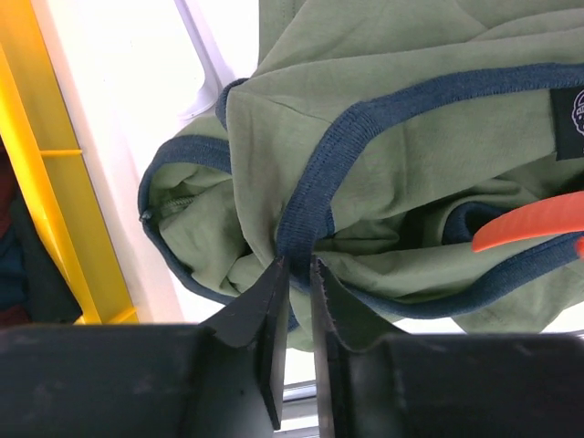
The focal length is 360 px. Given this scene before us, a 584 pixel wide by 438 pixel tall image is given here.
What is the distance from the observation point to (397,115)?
0.496 feet

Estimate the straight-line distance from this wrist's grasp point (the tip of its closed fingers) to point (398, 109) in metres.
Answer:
0.08

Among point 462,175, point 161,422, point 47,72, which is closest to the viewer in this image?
point 161,422

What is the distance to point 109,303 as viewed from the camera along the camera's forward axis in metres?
0.26

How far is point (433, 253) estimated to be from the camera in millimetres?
176

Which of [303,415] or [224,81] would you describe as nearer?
[224,81]

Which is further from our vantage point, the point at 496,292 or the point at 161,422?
the point at 496,292

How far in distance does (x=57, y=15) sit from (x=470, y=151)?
286 mm

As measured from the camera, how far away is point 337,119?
0.475ft

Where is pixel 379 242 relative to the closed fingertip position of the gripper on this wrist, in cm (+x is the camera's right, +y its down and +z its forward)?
(4.6, -0.6, 5.4)

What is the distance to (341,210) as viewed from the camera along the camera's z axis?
181mm

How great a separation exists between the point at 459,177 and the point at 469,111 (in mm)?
31

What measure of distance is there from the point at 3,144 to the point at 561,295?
358 millimetres

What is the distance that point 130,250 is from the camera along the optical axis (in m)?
0.28

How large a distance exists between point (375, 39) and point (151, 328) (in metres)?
0.18

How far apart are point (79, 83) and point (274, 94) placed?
0.19 metres

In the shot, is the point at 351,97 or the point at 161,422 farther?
the point at 351,97

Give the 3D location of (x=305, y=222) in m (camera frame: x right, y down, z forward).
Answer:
(0.003, 0.001, 0.145)

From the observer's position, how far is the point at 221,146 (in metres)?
0.20

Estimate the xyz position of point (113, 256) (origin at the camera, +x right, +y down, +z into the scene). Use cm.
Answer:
(-14.1, 2.9, 27.3)

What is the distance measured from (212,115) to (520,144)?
0.523 feet

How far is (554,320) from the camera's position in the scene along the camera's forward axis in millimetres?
233

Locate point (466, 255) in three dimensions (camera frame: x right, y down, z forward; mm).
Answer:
(83, 18, 172)

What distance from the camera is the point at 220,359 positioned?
0.136 feet

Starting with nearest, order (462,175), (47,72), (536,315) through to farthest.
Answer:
(462,175) < (536,315) < (47,72)

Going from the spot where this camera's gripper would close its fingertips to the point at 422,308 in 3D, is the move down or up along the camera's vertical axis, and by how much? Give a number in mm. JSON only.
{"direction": "down", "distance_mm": 29}

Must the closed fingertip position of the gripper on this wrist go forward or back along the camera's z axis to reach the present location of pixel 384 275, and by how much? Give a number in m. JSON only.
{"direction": "forward", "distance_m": 0.026}
